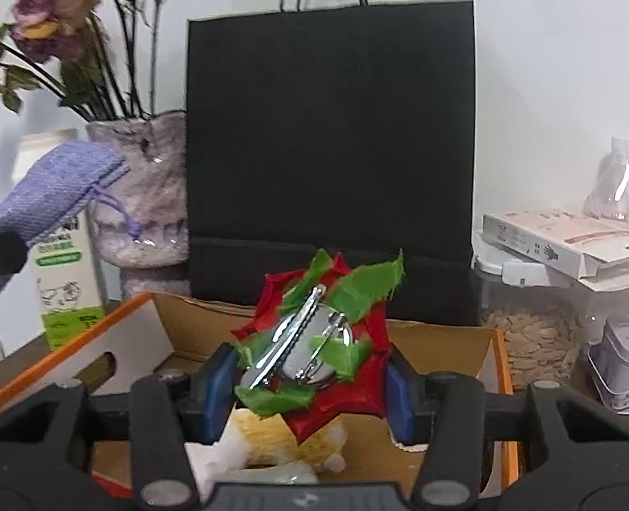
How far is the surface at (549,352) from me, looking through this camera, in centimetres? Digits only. 37.2
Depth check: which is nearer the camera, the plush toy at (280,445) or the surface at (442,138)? plush toy at (280,445)
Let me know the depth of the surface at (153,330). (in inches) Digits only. 17.4
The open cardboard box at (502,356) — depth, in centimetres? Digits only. 31.9
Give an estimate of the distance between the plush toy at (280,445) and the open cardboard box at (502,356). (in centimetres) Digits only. 16.7
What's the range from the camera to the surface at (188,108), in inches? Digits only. 15.7
